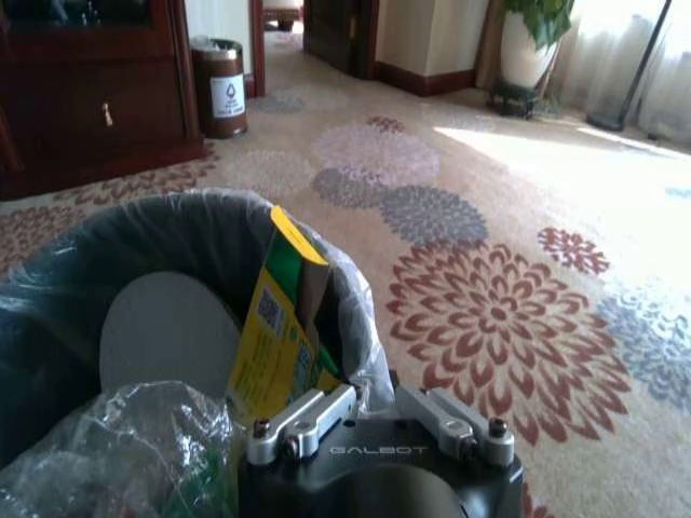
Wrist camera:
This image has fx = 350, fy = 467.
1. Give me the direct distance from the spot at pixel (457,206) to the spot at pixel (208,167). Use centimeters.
91.7 cm
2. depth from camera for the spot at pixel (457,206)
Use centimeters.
126.1 cm
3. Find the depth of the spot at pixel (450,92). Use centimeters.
246.4 cm
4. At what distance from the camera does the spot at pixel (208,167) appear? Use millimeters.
1306 mm
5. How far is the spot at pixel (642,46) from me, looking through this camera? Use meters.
2.158 m
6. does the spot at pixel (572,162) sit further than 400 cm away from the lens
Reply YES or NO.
NO
